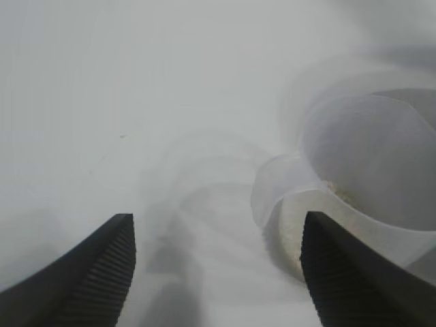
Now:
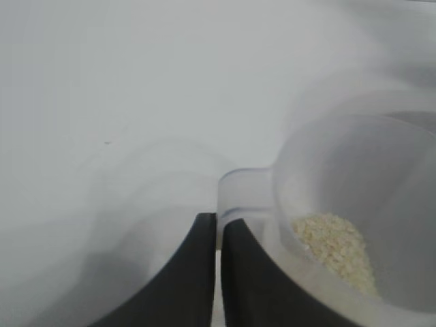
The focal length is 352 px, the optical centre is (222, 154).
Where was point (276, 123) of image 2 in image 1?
[270, 109]
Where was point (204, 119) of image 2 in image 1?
[206, 110]
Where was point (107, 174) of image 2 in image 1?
[124, 163]
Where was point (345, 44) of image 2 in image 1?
[332, 32]
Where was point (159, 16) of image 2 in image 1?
[158, 20]
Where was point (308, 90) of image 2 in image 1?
[299, 77]
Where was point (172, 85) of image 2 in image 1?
[174, 82]
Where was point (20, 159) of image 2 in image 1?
[48, 155]
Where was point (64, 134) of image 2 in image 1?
[84, 132]
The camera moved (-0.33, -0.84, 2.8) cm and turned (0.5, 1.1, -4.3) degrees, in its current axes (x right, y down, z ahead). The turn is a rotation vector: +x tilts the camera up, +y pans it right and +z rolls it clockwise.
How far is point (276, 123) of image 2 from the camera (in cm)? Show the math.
In image 1: (270, 109)
Lens distortion: small
Corrected for the turn = (270, 109) rotated by (-0.5, -1.1, 4.3) degrees = (266, 116)
Parallax in x = 266 - 276 = -10 px
Pixels from centre = 266 - 222 = 44 px
Depth = (focal length · move right - pixels from centre · move ahead) / parallax = (352 · (-0.33) - 44 · 2.8) / (-10) = (-116.16 - 123.2) / (-10) = -239.36 / (-10) = 23.9 cm
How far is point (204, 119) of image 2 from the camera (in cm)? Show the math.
In image 1: (206, 110)
Lens distortion: small
Corrected for the turn = (206, 110) rotated by (-0.5, -1.1, 4.3) degrees = (202, 112)
Parallax in y = 112 - 119 = -7 px, too small to triangulate
Depth by eye ≈ 23.8 cm
